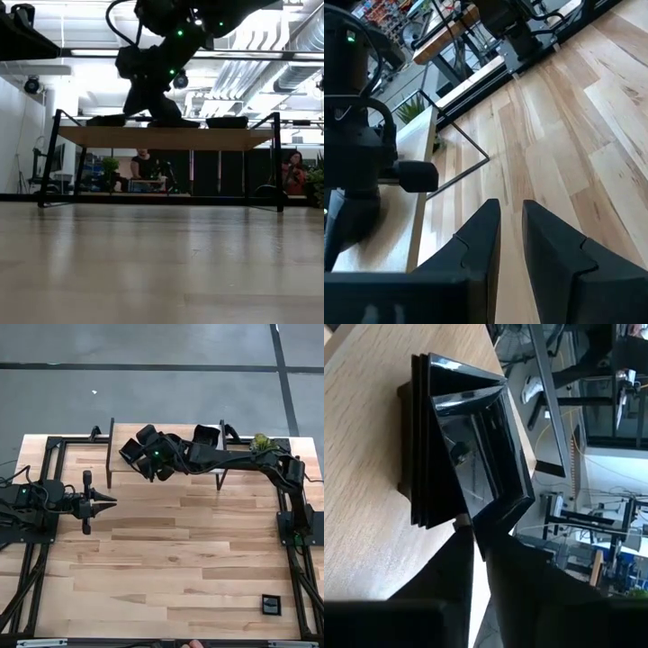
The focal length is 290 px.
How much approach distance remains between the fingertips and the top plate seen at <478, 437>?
4.2 cm.
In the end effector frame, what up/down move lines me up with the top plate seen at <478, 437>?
Up by 2.9 cm.
